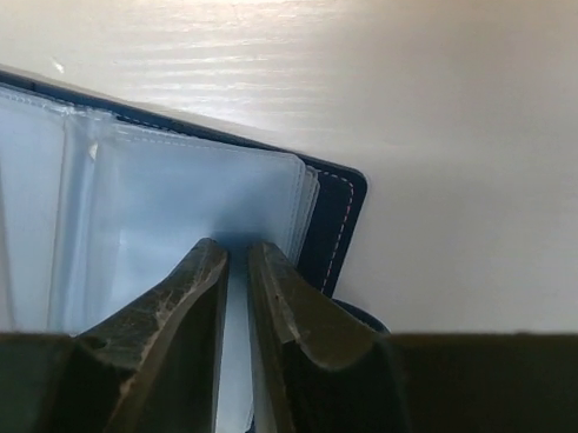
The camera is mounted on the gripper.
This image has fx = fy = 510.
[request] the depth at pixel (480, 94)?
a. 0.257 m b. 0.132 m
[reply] b
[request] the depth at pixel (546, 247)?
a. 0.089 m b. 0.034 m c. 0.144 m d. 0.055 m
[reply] c
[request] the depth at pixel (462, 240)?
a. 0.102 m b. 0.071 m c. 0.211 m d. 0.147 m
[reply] d
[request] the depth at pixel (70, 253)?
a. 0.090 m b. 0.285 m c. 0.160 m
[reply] c
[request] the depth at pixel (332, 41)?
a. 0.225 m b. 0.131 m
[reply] b
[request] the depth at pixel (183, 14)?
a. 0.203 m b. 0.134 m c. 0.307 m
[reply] b
